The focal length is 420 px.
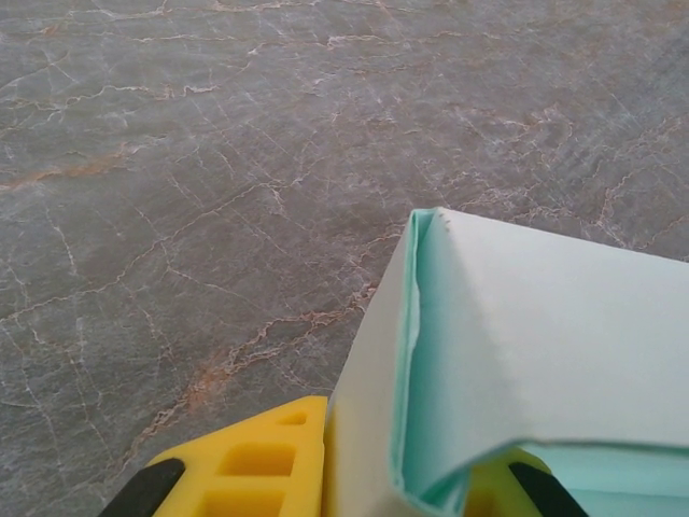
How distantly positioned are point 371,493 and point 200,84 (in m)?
0.200

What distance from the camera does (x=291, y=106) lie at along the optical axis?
21.2cm

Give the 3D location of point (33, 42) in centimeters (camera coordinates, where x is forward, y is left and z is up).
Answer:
(19.3, 14.1, 10.0)

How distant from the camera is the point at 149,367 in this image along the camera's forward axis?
13.4 centimetres

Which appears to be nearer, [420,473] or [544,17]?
[420,473]

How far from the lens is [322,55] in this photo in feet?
0.788

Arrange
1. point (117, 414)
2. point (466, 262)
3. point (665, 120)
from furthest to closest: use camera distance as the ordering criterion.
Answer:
point (665, 120) → point (117, 414) → point (466, 262)

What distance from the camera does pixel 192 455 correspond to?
6.5cm

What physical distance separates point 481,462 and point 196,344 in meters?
0.104

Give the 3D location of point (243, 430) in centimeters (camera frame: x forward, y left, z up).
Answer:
(7.3, 1.7, -3.0)

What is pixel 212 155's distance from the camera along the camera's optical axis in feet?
0.604

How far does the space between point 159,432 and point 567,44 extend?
372 millimetres

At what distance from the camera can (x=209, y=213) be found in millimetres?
168

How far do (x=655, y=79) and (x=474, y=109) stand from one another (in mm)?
190

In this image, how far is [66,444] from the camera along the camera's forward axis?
11.8cm

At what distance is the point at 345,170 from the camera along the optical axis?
0.198 metres

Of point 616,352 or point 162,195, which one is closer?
point 616,352

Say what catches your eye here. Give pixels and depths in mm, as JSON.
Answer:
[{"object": "grey counter", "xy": [215, 162], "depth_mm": 183}, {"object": "box", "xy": [538, 323], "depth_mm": 82}]
